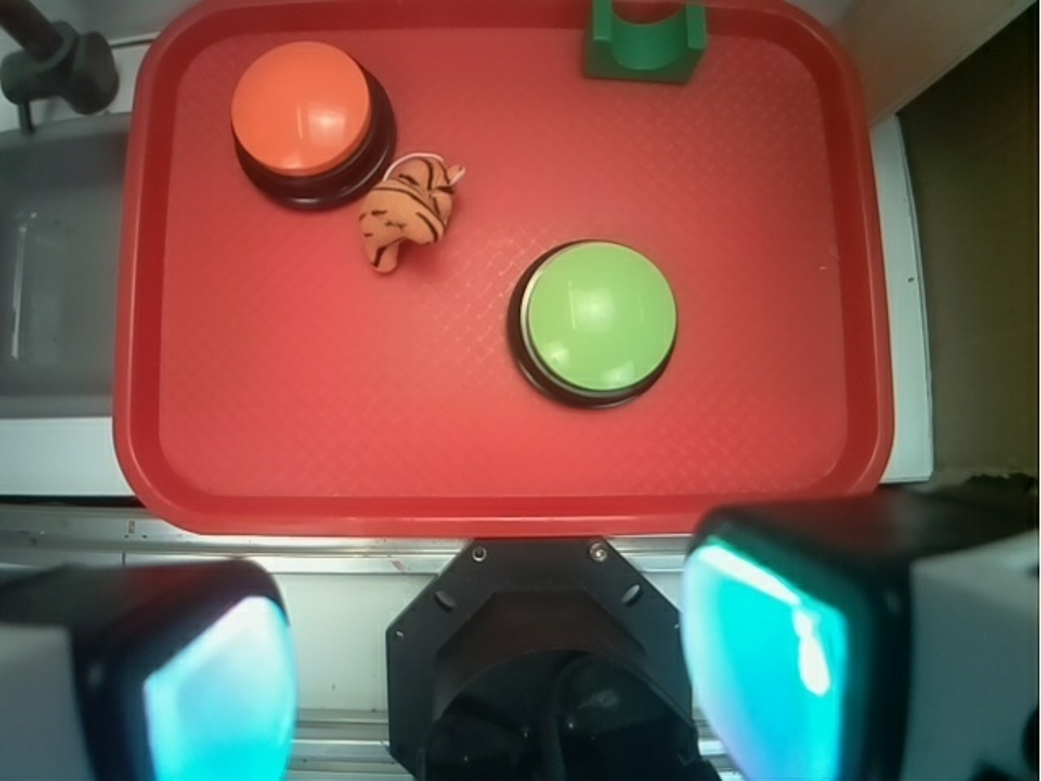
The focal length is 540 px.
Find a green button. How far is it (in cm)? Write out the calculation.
Position in the image: (597, 308)
Edges: (526, 294), (673, 343)
Size in pixels = sqrt((673 - 526)**2 + (343 - 294)**2) = 155 px
True size ~ 7.3 cm
Depth = focal length * true size / size in pixels = 540 * 7.3 / 155 = 25.4 cm
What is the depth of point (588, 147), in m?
0.291
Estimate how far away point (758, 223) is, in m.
0.293
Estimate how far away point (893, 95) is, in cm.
27.3
